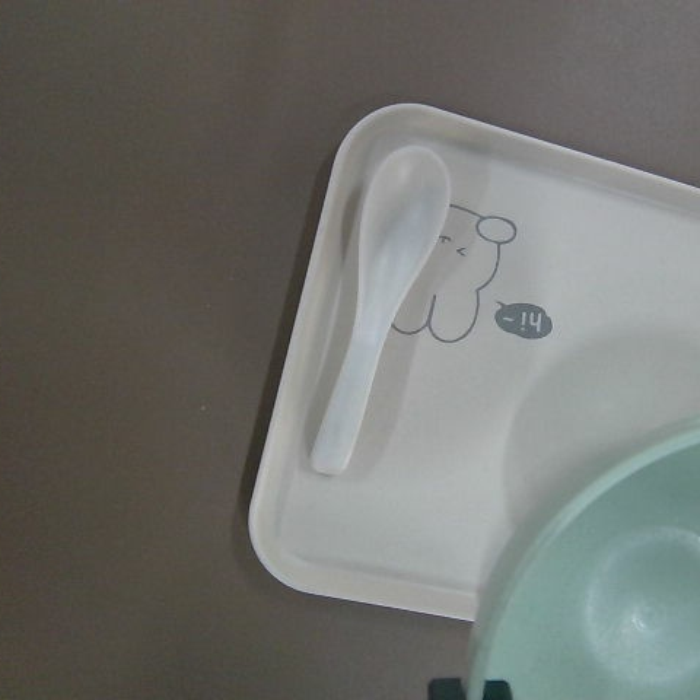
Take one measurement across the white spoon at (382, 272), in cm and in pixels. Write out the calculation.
True size: about 14.7 cm
Opposite edges: (317, 469), (425, 147)
Size in the image = sqrt((425 - 317)^2 + (469 - 147)^2) = 340 px
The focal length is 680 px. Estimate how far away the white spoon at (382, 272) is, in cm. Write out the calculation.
Depth = focal length * true size / size in the image = 680 * 14.7 / 340 = 29.4 cm
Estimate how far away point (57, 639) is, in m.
0.296
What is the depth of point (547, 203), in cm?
31.9
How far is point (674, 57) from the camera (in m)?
0.326
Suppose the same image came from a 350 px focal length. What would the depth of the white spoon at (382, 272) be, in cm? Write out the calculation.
Depth = focal length * true size / size in the image = 350 * 14.7 / 340 = 15.1 cm
